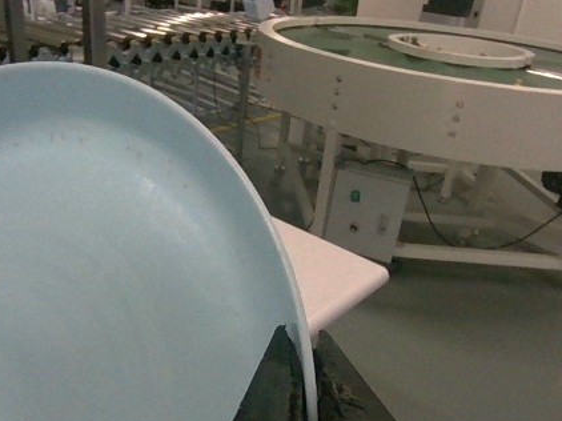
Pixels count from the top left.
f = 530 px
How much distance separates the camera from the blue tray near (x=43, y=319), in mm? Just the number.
127
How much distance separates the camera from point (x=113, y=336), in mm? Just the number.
120
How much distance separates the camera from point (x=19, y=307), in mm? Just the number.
130
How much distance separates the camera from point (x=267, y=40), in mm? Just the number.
2020
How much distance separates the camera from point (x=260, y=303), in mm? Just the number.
103
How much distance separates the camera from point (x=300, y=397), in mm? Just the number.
81
